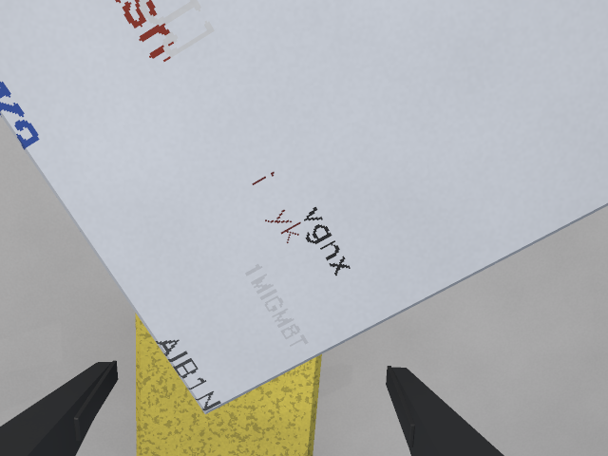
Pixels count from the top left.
Estimate the camera's range to the surface at <31, 301>. Answer in a sentence. -> The surface at <31, 301> has a depth from the camera of 6.4 inches.
Please report the distance between the lens and the surface at <602, 409>. Answer in a sentence. -> From where the picture was taken, the surface at <602, 409> is about 7.2 inches away.
Report the depth value at the surface at <254, 405>. Answer in a sentence. -> The image puts the surface at <254, 405> at a depth of 5.8 inches.
What is the distance between the camera and the surface at <513, 306>? Answer in a sentence. -> The surface at <513, 306> lies at roughly 6.8 inches from the camera.
Am I right that the surface at <377, 221> is closer to the camera than the surface at <16, 295>, or not? Answer yes or no. -> Yes.
Need depth of the surface at <107, 290> from the camera. Answer in a sentence. -> Seen from the camera, the surface at <107, 290> lies at a depth of 6.4 inches.
